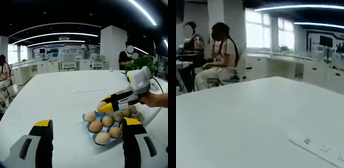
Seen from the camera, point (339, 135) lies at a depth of 1 foot.
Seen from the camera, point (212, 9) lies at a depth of 13 feet.
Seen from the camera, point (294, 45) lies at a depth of 23 feet.
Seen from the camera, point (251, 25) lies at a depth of 18 feet.
